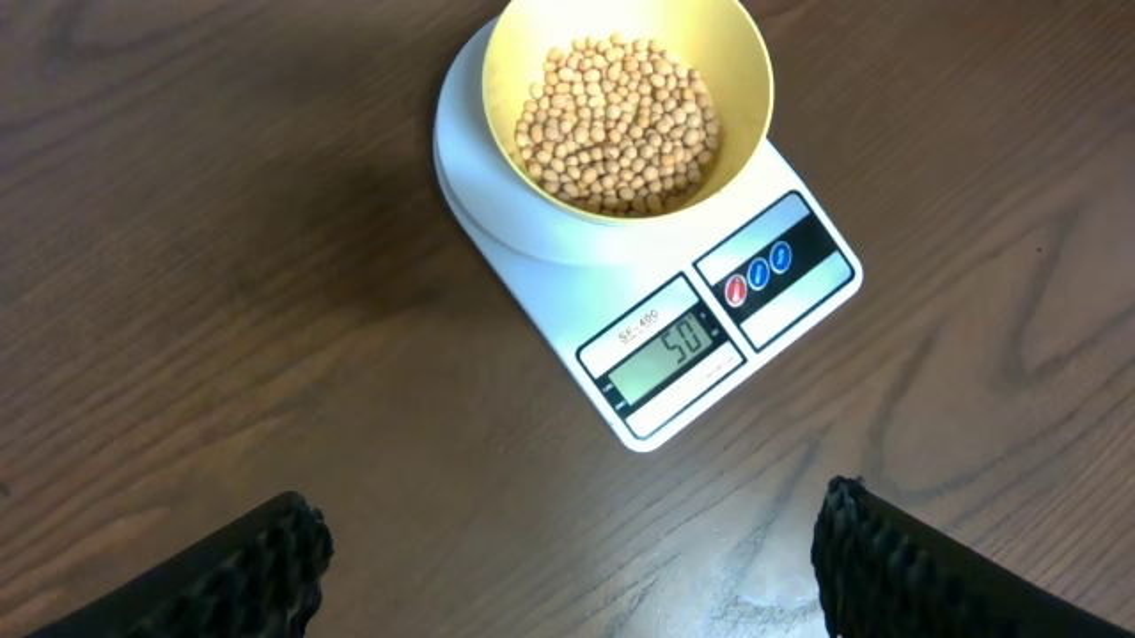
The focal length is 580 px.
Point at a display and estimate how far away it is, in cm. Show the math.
Position in the image: (671, 351)
Opposite edges: (620, 390), (703, 327)
Size in the image = sqrt((703 - 620)^2 + (390 - 327)^2) = 104 px
Actual size: about 5.2 cm
Depth = focal length * actual size / size in the image = 580 * 5.2 / 104 = 29.0 cm
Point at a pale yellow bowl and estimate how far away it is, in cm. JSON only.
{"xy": [706, 38], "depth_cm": 25.9}
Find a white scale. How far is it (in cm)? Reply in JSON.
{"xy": [667, 303], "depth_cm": 28.3}
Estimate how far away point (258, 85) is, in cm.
32.1
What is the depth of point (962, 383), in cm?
30.1
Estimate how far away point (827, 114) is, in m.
0.32
